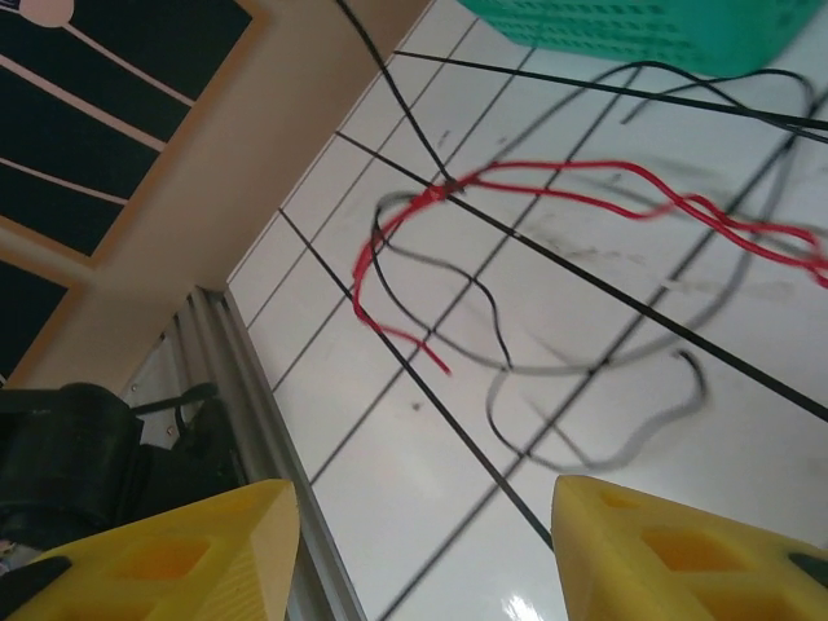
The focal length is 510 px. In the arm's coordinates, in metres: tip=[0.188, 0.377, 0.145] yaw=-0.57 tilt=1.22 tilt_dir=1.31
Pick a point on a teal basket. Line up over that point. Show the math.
Teal basket: at (712, 38)
Spot straight below the gripper: (672, 590)
Error right in the image ≈ 0.091 m
Error up in the image ≈ 0.193 m
Image right, in the arm's axes = (cos(yaw), sin(yaw)) = (cos(-0.57), sin(-0.57)) = (0.842, -0.540)
Image up, in the arm's axes = (-sin(yaw), cos(yaw)) = (0.540, 0.842)
Move = error right × image right + error up × image up = 0.091 × (0.842, -0.540) + 0.193 × (0.540, 0.842) = (0.181, 0.113) m
New position = tip + move = (0.188, 0.377) + (0.181, 0.113) = (0.369, 0.490) m
Distance to move = √(0.181² + 0.113²) = 0.213 m
Lined up before moving (within 0.02 m)? 0.213 ≥ 0.02, so no
